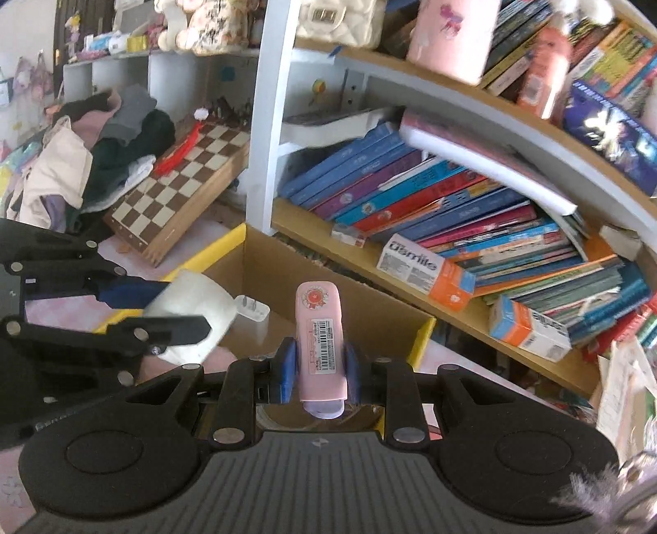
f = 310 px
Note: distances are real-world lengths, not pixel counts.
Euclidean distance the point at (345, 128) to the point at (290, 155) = 4.9 in
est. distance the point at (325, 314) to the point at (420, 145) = 8.1 in
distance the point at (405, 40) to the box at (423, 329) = 13.8 in
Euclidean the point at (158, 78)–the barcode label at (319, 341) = 28.9 in
